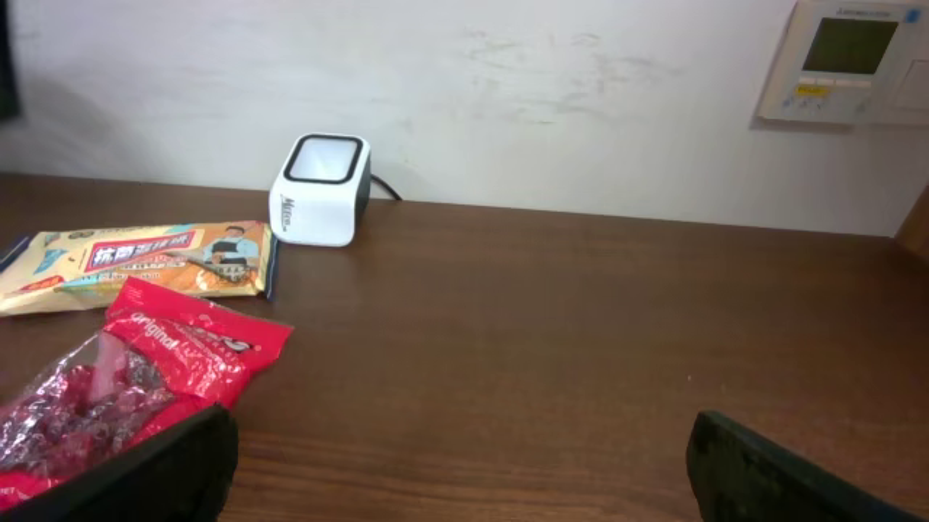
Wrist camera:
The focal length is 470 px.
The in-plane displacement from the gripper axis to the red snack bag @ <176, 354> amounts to 173 millimeters left and 99 millimeters down.
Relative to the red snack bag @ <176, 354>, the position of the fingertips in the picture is lower.
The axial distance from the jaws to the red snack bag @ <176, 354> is 161 millimeters.
